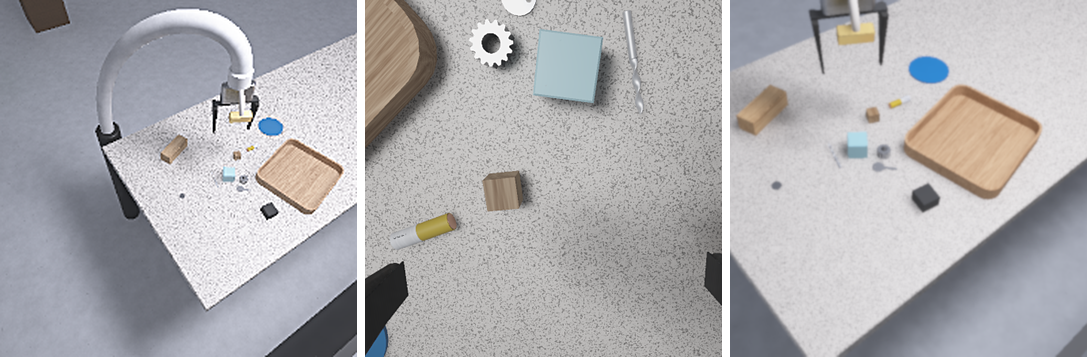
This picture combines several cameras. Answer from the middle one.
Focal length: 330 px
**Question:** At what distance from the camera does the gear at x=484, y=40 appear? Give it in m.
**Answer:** 0.222m from the camera.

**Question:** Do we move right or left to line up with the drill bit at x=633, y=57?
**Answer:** That's right.

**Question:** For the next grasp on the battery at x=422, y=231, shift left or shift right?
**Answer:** Confirmed: left.

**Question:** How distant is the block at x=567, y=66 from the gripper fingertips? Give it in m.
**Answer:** Looks like 0.134m.

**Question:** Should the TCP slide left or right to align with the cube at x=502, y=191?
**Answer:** I'd say left.

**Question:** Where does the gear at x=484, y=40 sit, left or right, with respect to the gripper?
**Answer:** I'd say left.

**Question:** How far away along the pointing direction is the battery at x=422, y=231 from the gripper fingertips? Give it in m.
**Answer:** Estimated 0.139m.

